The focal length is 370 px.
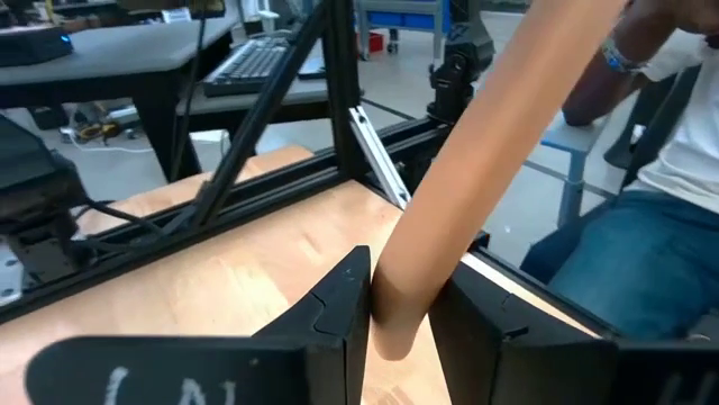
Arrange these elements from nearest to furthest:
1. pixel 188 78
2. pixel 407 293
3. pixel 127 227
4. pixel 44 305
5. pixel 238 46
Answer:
pixel 407 293 < pixel 44 305 < pixel 127 227 < pixel 188 78 < pixel 238 46

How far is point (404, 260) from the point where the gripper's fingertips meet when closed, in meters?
0.023

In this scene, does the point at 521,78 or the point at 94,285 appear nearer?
the point at 521,78

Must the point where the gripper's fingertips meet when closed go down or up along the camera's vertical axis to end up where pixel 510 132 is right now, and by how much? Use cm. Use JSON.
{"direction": "up", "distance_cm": 3.4}

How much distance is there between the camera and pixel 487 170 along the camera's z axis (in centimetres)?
7.7

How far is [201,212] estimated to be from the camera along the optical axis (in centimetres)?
42.0

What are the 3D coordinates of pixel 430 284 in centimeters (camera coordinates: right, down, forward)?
(1.6, 1.9, 8.7)

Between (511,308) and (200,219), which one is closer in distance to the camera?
(511,308)

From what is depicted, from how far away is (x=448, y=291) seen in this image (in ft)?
0.266

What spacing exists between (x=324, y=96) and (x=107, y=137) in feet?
10.636

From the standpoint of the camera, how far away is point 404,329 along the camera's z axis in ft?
0.306

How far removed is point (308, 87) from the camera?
693 mm

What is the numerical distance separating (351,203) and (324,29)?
0.213 metres

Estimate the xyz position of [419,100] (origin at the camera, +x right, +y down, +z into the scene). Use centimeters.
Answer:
(46.9, -87.0, 299.6)

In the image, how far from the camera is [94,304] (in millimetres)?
358

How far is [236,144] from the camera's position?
417mm

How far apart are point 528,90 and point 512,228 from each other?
5.724 feet

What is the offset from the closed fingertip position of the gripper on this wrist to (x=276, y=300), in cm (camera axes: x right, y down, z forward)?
(-9.3, 7.2, 24.0)

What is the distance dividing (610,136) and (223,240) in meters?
2.443

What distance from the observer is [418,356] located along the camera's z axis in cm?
29.4

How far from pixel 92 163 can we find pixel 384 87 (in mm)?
2467

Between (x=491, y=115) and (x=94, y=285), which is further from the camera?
(x=94, y=285)

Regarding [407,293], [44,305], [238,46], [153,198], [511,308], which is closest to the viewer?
[511,308]

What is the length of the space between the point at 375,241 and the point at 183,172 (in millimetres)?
467

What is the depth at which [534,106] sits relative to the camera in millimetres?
73

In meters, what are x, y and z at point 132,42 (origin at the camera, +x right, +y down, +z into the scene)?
(-0.531, -0.378, 0.828)

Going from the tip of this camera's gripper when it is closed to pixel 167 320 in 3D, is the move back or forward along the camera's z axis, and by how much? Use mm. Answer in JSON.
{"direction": "forward", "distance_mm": 228}
